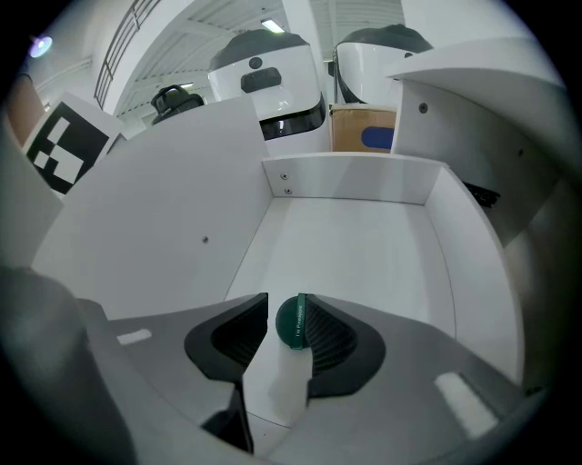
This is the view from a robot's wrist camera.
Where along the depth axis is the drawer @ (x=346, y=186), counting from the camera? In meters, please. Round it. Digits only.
0.21
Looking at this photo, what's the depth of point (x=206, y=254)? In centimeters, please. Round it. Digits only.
13
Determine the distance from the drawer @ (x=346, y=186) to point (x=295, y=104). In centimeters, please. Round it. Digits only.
54
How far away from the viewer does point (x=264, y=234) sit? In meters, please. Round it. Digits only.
0.22
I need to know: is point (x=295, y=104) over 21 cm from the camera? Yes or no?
yes
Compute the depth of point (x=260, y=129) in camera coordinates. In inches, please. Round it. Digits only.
8
